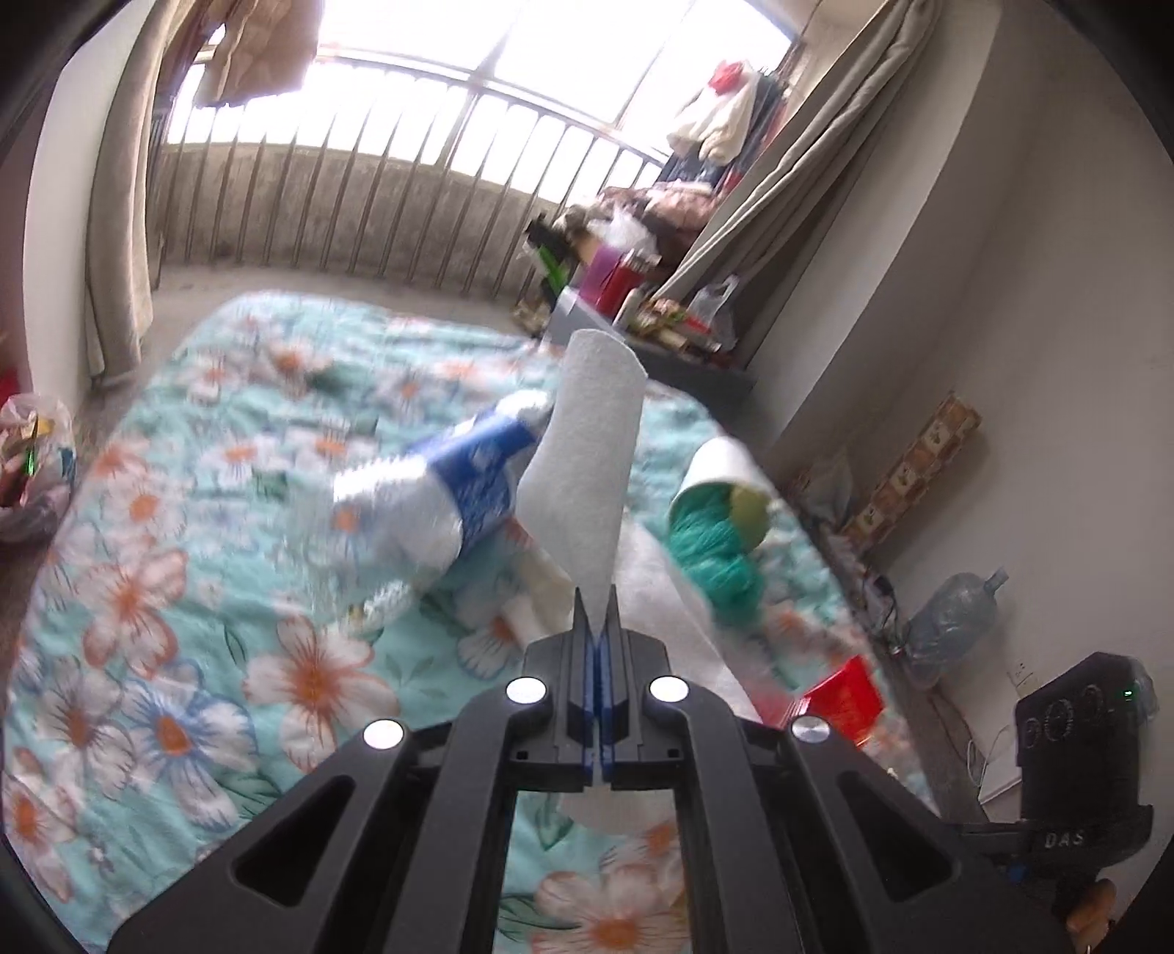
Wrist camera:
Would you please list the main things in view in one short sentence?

There is a floral-covered bed with a clear plastic bottle, white tissue-like sheets, a white container holding something green, and a red item, with curtains and a railing behind.

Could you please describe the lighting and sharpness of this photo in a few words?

Overexposed window, somewhat blurry.

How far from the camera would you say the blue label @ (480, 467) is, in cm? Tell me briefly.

Close to 20.7 cm.

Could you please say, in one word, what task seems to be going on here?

Tidying

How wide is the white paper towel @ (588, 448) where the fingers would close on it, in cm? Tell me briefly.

My estimate is 3.1 cm.

